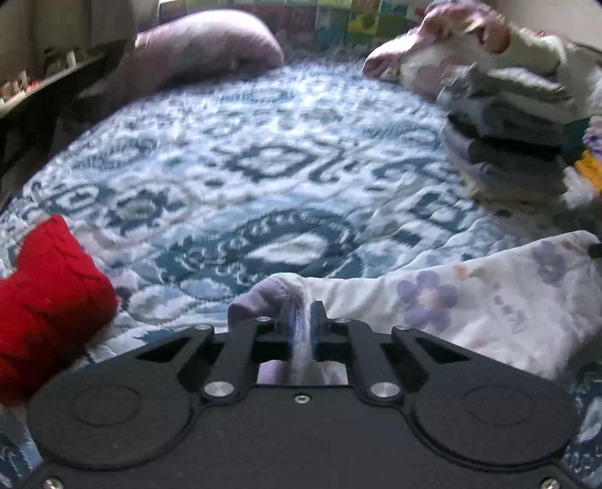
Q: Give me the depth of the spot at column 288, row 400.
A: around 0.058 m
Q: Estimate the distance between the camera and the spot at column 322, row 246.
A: around 0.283 m
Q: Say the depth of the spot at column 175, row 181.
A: around 0.369 m
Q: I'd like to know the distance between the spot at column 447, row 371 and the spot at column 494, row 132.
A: around 0.405 m
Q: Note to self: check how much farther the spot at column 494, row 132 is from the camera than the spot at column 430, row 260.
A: around 0.046 m
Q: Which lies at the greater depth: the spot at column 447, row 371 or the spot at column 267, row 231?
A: the spot at column 267, row 231
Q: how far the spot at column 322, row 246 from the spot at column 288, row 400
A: around 0.229 m
